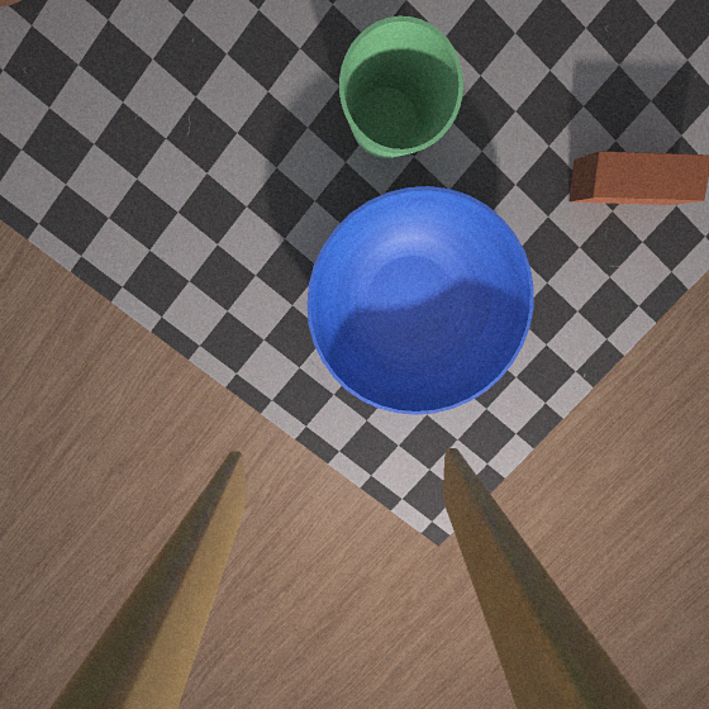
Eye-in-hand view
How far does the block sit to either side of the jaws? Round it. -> Estimate: 24 centimetres to the right.
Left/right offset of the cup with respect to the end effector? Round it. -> 5 centimetres to the right, approximately.
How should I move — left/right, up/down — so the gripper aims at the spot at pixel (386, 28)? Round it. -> Roughly 3 centimetres to the right and 18 centimetres up.
